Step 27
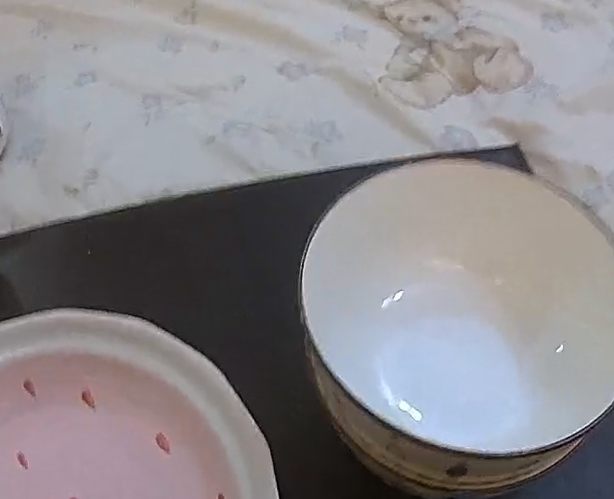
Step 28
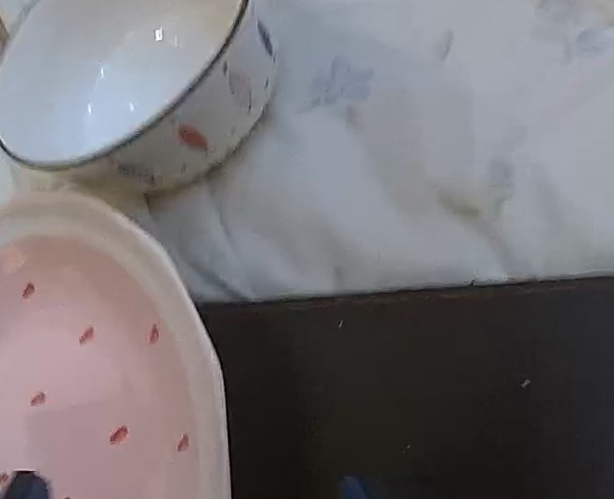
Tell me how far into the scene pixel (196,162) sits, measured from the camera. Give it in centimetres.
19.0 cm
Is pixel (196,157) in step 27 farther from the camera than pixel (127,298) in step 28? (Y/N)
Y
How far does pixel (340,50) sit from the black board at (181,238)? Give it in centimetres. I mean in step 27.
18.8 cm
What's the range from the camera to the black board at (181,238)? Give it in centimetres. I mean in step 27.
30.3 cm
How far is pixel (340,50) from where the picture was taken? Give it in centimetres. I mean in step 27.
39.2 cm
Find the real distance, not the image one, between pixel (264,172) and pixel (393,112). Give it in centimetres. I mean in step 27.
9.2 cm
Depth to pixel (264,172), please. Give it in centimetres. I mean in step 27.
32.9 cm
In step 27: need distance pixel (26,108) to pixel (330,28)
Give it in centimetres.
23.9 cm
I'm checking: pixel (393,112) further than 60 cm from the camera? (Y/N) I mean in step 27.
N
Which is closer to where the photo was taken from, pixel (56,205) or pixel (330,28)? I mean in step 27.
pixel (56,205)
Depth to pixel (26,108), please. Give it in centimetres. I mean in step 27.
39.8 cm
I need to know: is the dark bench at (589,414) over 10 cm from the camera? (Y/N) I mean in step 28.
Y
